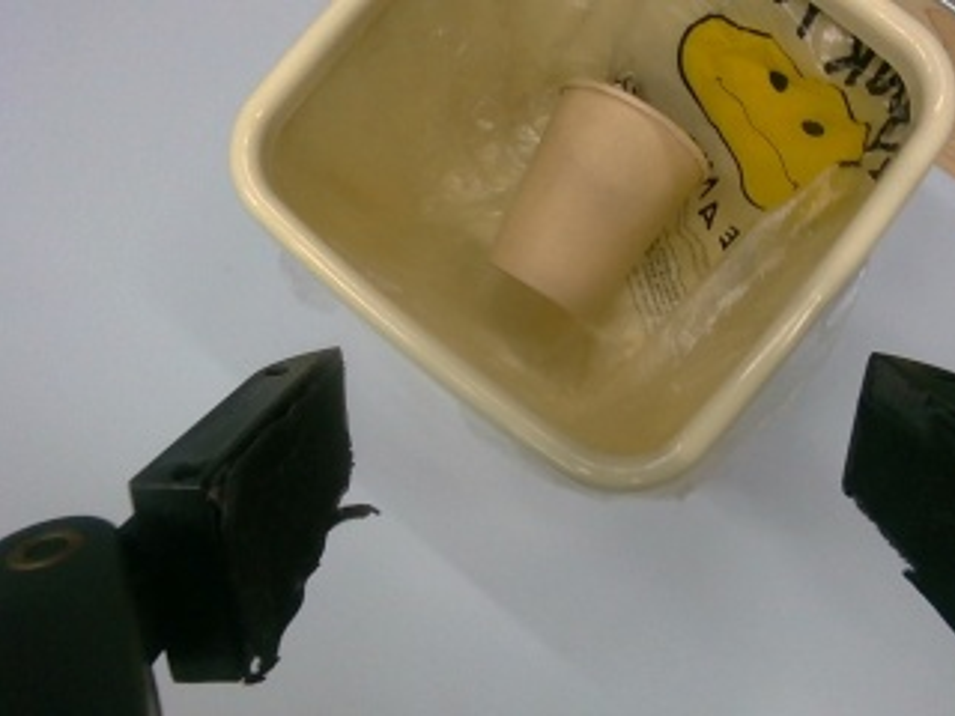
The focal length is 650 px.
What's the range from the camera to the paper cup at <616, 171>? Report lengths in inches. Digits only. 9.9
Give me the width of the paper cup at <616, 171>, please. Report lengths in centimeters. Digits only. 5.9
